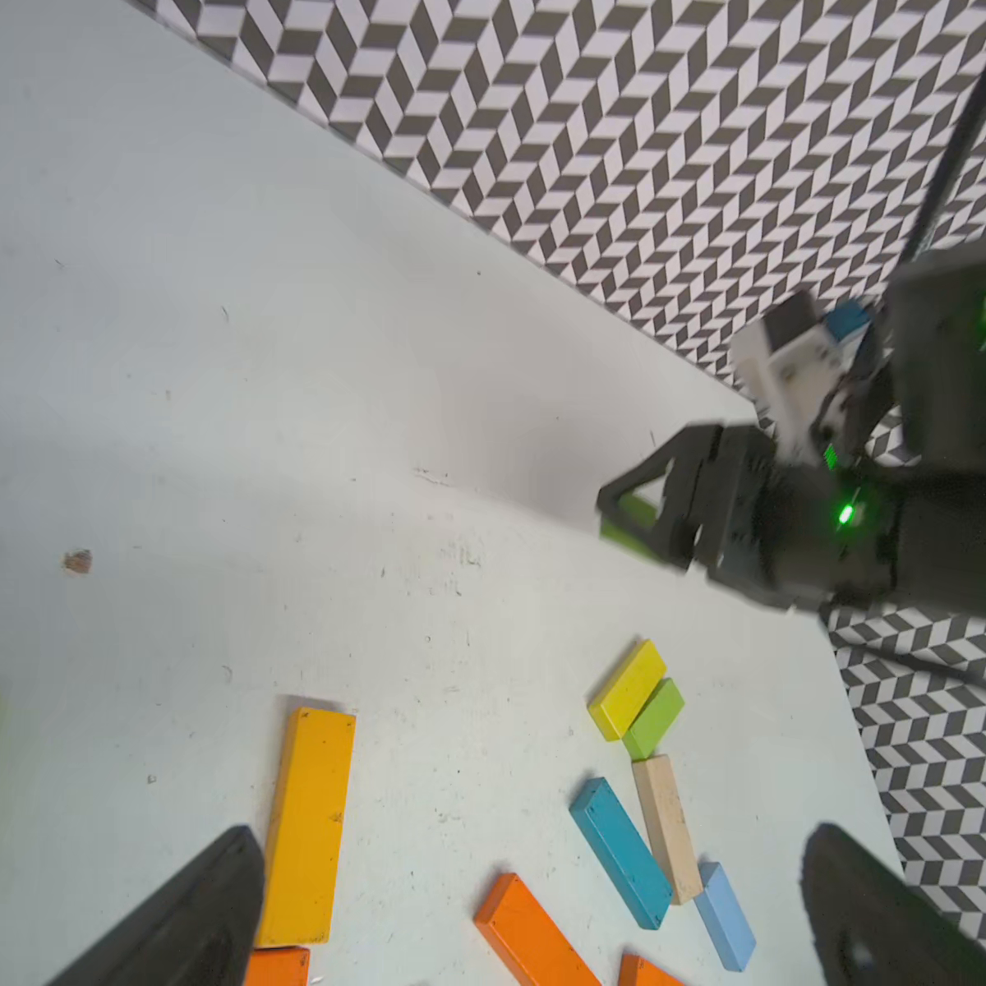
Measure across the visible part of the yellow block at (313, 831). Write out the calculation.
True size ~ 3.1 cm
Edges: (270, 826), (341, 835)
Size in the image = sqrt((341 - 270)**2 + (835 - 826)**2) = 72 px
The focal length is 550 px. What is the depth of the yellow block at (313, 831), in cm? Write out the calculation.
Distance = focal length * true size / size in the image = 550 * 3.1 / 72 = 23.7 cm
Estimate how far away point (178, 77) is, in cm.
38.2
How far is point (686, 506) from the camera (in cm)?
26.1
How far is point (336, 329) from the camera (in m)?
0.38
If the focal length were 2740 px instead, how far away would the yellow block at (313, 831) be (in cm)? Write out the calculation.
Distance = focal length * true size / size in the image = 2740 * 3.1 / 72 = 118.0 cm
